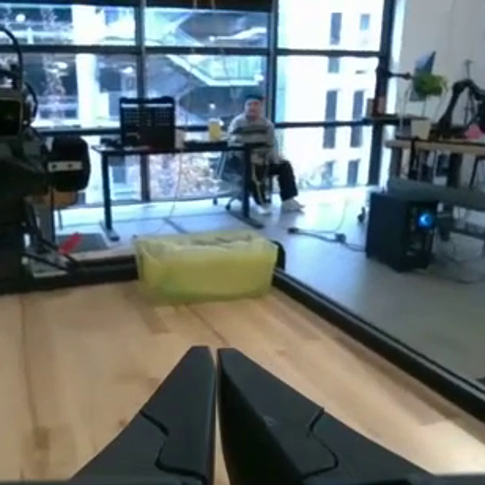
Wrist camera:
The real-world length of the yellow basket at 213,266 comes to approximately 183 millimeters.
